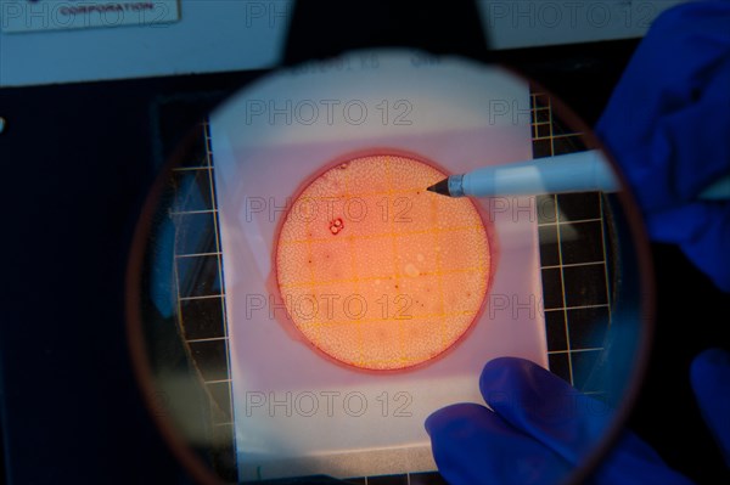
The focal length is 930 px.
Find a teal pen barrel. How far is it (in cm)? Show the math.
Location: (544, 176)
Endpoints: (462, 184), (612, 170)
Span in the image = √((612 − 462)² + (184 − 170)²) = 151 px
Physical span ≈ 3.4 cm
Distance = focal length × physical span / span in the image = 930 × 3.4 / 151 = 20.9 cm
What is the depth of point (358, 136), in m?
0.245
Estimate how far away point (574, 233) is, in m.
0.247
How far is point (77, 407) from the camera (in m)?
0.225
